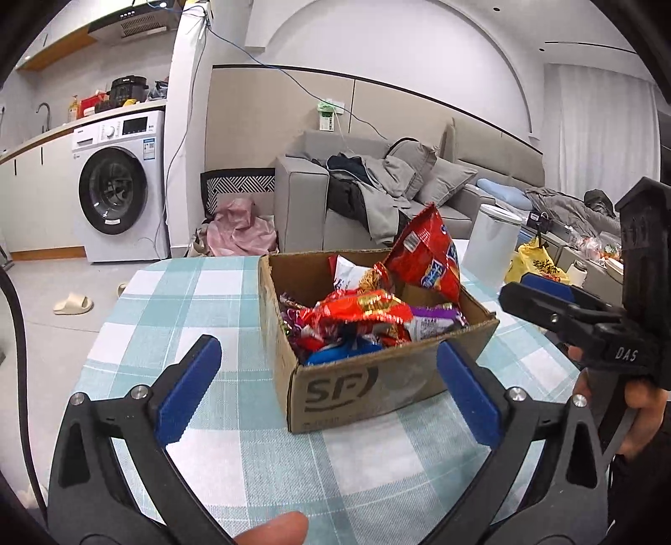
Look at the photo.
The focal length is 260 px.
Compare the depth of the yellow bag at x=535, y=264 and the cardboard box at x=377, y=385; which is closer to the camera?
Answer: The cardboard box
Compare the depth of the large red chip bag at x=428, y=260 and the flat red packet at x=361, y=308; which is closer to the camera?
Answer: The flat red packet
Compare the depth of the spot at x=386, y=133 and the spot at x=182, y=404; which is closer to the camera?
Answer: The spot at x=182, y=404
